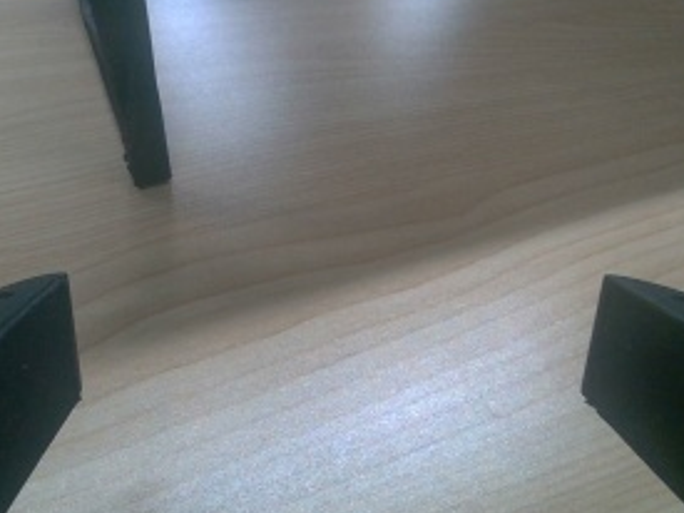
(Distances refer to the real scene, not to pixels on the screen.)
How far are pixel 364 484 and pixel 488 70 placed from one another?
0.543 ft

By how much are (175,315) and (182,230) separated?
2.7 cm

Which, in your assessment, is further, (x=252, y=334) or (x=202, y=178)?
(x=202, y=178)

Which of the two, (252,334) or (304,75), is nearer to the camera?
(252,334)

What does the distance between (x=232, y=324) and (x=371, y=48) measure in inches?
5.53

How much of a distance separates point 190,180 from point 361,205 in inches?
1.92

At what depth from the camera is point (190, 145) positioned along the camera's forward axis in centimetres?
16.0

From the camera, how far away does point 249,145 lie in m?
0.164

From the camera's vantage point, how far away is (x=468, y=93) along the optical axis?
7.78 inches

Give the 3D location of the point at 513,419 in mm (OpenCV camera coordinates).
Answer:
(34, 33, 112)

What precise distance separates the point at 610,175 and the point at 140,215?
139 mm

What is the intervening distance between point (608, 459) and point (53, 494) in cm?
10.3

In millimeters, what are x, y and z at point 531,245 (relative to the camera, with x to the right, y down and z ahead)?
(49, -3, 148)

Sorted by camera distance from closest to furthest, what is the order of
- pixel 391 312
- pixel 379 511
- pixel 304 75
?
pixel 379 511 < pixel 391 312 < pixel 304 75

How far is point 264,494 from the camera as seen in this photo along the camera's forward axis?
9.5 centimetres

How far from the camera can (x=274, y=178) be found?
0.155m

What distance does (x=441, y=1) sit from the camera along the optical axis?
0.252 meters

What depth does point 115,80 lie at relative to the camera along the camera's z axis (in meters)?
0.116

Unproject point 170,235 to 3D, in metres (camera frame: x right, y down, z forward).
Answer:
(-0.044, -0.005, 0.135)

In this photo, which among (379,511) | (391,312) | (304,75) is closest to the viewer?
(379,511)

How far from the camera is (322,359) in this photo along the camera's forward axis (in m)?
0.116

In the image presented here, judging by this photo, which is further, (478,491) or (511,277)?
(511,277)

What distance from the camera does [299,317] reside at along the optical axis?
0.123 meters
